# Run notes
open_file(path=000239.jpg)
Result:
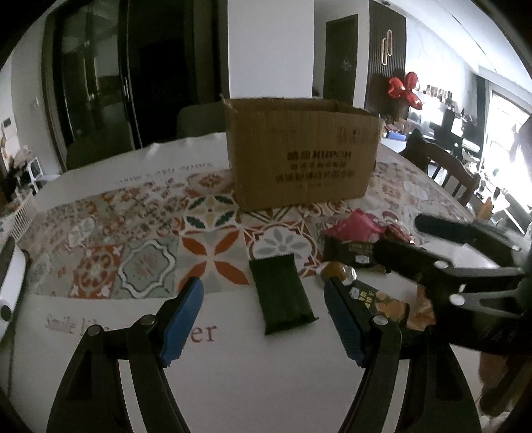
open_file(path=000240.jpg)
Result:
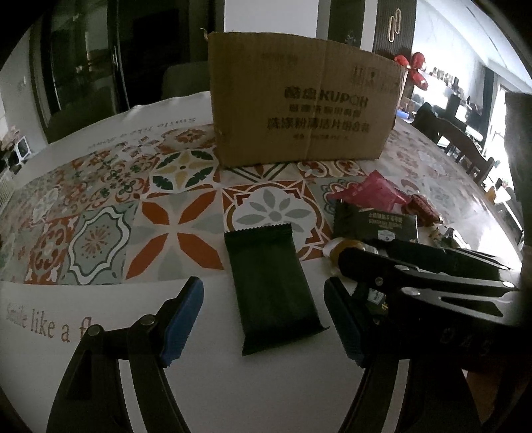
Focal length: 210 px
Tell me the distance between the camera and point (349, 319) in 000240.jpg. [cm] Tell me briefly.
7.5 cm from the camera.
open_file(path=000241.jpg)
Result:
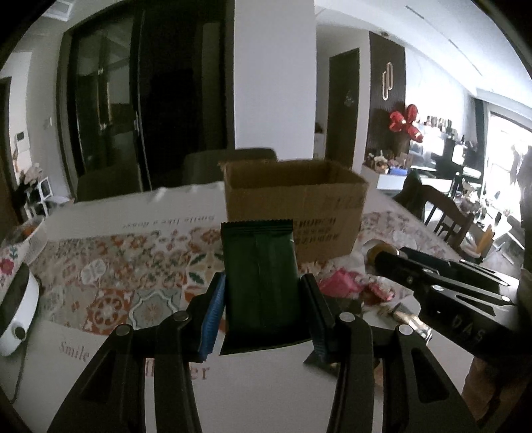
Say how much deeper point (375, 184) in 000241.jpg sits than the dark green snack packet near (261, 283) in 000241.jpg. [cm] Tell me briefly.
It's 208.0 cm deeper.
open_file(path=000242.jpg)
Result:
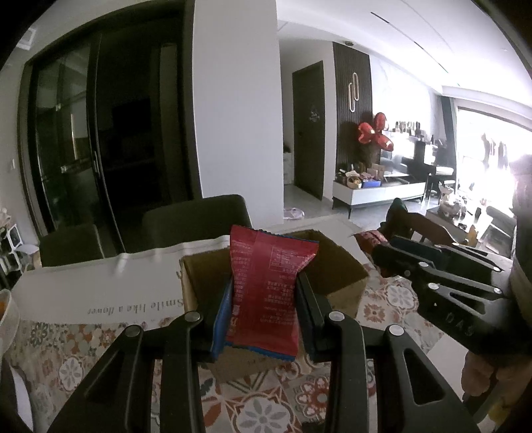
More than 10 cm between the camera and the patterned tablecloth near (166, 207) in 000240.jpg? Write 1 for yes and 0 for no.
1
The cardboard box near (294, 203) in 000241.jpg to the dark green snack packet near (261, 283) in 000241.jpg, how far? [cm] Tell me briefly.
Best guess: 19.2 cm.
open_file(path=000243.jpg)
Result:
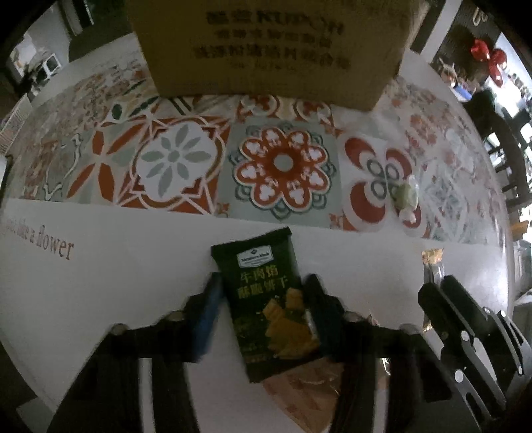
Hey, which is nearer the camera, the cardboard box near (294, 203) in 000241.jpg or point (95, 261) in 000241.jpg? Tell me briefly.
I'd say the cardboard box near (294, 203) in 000241.jpg.
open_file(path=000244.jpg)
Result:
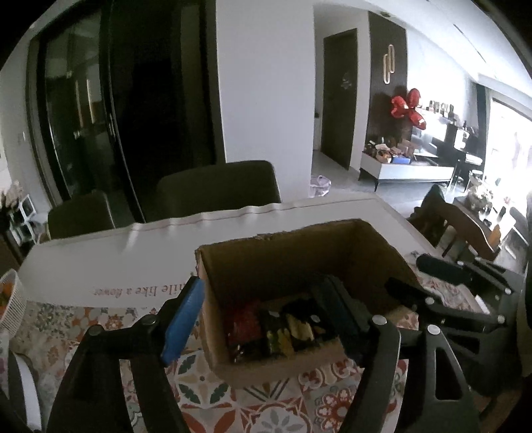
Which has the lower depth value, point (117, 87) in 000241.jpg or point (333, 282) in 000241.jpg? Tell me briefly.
Pretty sure it's point (333, 282) in 000241.jpg.
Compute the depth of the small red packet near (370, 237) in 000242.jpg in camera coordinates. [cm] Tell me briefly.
About 15.7 cm.
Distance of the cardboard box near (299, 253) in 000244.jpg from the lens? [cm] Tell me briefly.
Roughly 27.7 cm from the viewpoint.
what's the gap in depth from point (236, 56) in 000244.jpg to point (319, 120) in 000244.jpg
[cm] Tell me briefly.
Point (319, 120) in 000244.jpg is farther by 221.6 cm.
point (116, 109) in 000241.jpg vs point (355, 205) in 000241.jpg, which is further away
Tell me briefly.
Point (116, 109) in 000241.jpg, it's more distant.
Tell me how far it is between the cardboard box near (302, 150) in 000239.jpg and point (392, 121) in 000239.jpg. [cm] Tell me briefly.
The distance is about 281.8 cm.
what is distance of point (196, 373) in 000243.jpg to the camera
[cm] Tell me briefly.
About 10.5 cm from the camera.
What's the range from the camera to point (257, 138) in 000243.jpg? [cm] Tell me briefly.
Somewhere near 15.8 cm.
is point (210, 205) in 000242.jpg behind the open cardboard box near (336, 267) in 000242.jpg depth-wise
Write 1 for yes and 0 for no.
1
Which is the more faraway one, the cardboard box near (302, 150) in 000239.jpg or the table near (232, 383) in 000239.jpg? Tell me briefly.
The cardboard box is further.
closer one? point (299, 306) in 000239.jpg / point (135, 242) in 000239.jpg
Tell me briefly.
Looks like point (299, 306) in 000239.jpg.
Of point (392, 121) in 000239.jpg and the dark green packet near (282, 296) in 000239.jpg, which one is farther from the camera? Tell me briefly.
The farther one is point (392, 121) in 000239.jpg.
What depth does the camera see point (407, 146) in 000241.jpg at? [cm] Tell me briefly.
Roughly 217.5 cm from the viewpoint.
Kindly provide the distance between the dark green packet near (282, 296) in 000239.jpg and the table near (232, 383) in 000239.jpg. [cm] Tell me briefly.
Roughly 10.0 cm.
